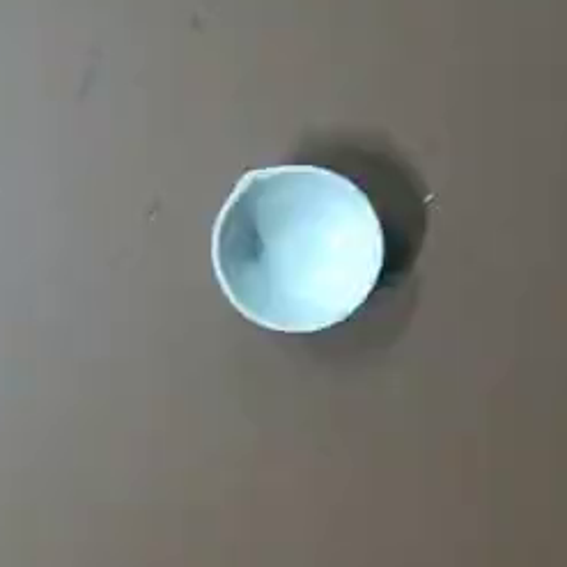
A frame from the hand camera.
depth from camera for the crucible located at 299,249
A rough figure will do.
=> 360 mm
How much jaw opening does the crucible located at 299,249 require? A rough figure will do.
=> 67 mm
